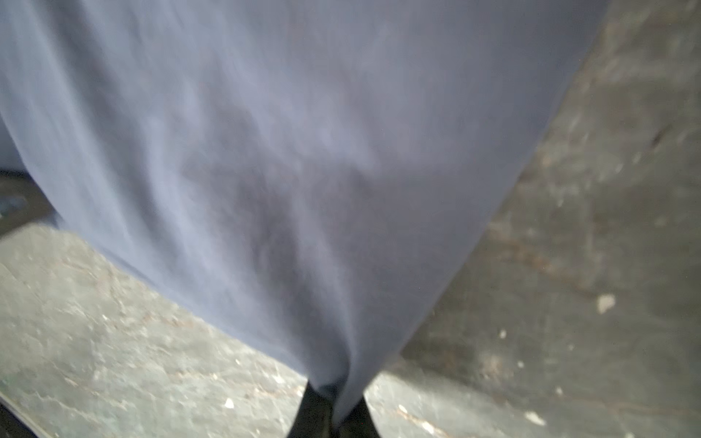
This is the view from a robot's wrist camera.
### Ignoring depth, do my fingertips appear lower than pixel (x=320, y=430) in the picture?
No.

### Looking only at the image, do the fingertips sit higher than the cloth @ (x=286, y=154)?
No.

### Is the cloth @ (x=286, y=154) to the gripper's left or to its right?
Relative to the gripper, the cloth @ (x=286, y=154) is on the left.

